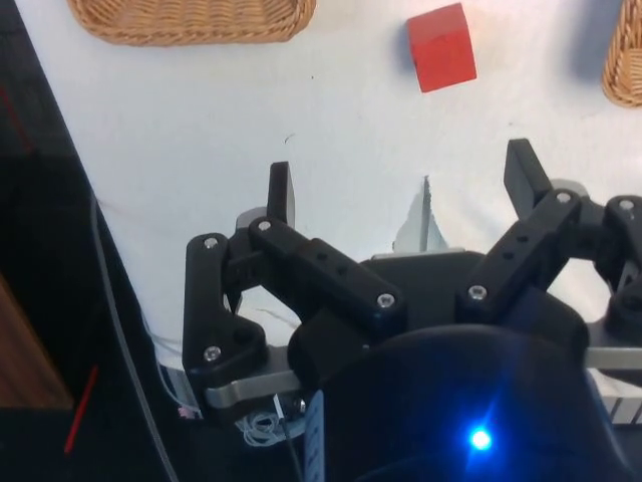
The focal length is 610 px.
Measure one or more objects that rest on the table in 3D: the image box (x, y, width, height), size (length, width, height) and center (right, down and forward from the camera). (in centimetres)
red cube: [407, 3, 69, 89]; [5.0, 4.7, 5.3]; [10.4, -17.0, 53.4] cm

